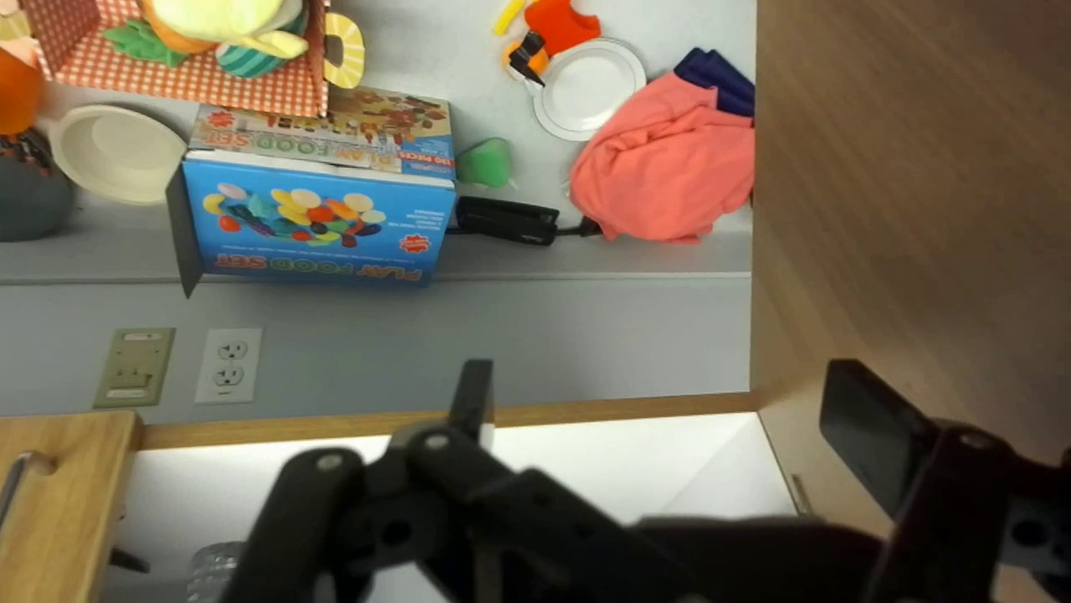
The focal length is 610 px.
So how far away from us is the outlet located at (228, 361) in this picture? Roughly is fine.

Roughly 79 cm

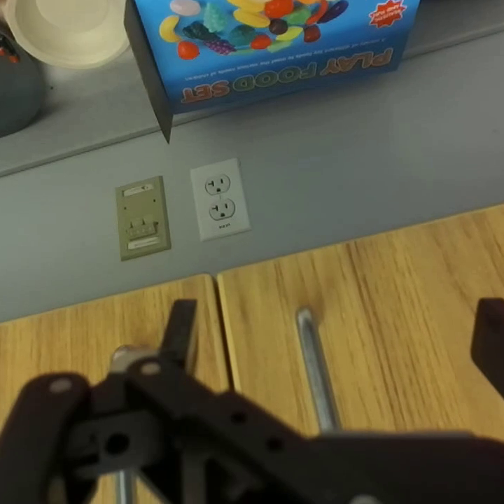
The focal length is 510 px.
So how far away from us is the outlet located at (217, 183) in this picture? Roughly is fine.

Roughly 68 cm

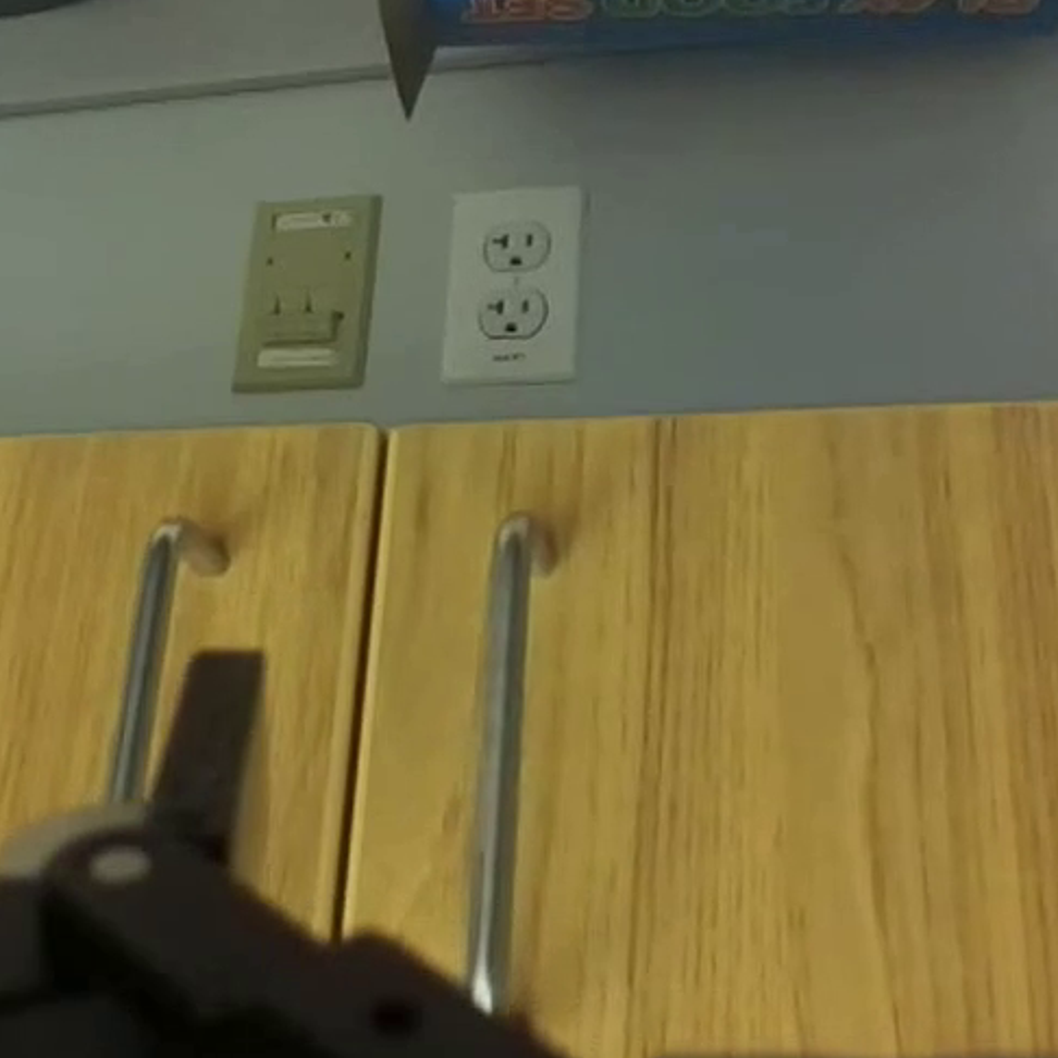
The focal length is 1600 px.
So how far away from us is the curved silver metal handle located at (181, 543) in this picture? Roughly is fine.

Roughly 36 cm

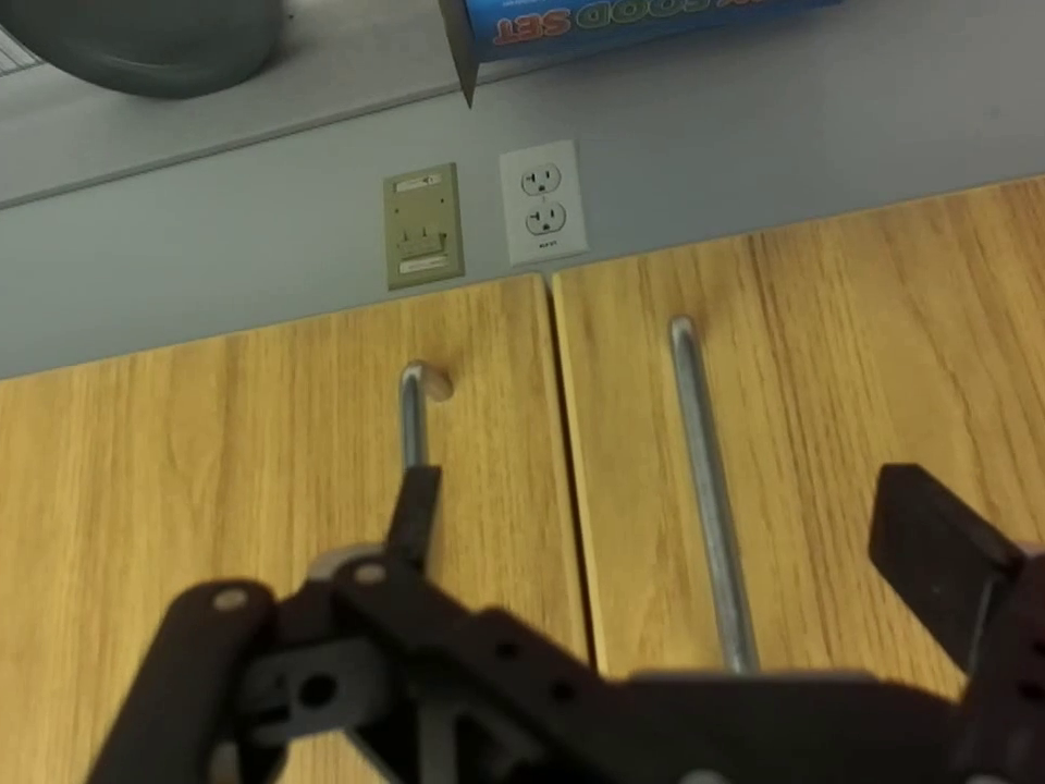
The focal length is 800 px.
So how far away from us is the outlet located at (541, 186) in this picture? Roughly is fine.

Roughly 68 cm

